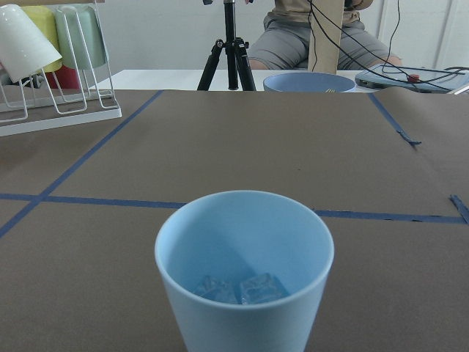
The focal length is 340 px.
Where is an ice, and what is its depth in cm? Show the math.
Location: (261, 289)
Endpoints: (241, 295), (280, 283)
Apparent size = sqrt((280 - 241)^2 + (295 - 283)^2) = 41 px
True size ≈ 2.2 cm
Distance from the camera = focal length * true size / apparent size = 340 * 2.2 / 41 = 18.2 cm
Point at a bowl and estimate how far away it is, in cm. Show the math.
Location: (308, 81)
Endpoints: (263, 81), (354, 81)
Apparent size = 354 - 263 = 91 px
True size ≈ 19.8 cm
Distance from the camera = focal length * true size / apparent size = 340 * 19.8 / 91 = 74.0 cm
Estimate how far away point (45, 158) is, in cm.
41.9
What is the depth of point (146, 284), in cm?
24.0
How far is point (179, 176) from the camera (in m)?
0.374
